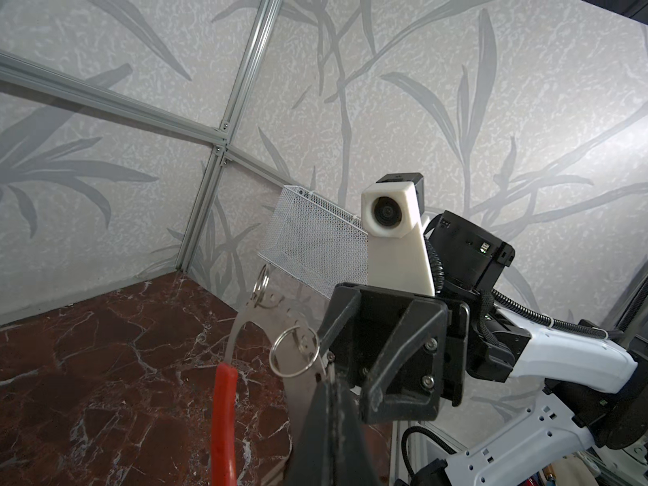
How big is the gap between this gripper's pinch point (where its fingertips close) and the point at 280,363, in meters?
0.033

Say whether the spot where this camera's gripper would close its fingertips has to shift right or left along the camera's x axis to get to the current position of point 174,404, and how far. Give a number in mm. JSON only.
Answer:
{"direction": "left", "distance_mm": 261}

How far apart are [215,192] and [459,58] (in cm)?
70.7

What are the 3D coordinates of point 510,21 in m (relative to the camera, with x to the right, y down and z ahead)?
(0.394, -0.437, 0.561)

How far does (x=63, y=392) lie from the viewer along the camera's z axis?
0.426 m

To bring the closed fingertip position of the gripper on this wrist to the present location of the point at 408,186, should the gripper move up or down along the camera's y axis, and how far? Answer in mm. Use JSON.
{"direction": "up", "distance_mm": 84}

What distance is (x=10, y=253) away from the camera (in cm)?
47.8

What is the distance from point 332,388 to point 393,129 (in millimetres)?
667

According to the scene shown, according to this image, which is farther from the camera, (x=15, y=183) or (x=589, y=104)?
(x=589, y=104)

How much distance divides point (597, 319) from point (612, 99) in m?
0.434

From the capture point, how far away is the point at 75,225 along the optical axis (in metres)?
0.550

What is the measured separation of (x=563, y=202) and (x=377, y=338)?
2.079 feet

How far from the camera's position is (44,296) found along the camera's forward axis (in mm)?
556

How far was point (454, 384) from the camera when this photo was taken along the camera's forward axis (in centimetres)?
18.4

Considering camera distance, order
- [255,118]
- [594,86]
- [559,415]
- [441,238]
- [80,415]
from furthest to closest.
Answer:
1. [255,118]
2. [594,86]
3. [80,415]
4. [559,415]
5. [441,238]

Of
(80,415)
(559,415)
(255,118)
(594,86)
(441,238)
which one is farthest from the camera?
(255,118)

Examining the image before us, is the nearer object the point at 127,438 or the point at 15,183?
the point at 127,438

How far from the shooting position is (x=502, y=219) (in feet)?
2.020

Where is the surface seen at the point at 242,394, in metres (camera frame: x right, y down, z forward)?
(-0.163, 0.286, 0.559)

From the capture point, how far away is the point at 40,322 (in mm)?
502

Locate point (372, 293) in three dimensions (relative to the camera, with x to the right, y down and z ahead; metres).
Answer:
(0.035, 0.034, 0.196)

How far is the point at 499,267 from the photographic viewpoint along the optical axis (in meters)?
0.249

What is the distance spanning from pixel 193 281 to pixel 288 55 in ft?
2.077

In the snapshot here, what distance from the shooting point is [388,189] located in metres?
0.175

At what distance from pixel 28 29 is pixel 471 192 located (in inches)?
31.31

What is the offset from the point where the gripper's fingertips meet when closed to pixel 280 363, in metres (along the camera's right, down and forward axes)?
(-0.021, -0.002, 0.025)

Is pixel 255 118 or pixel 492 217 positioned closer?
pixel 492 217
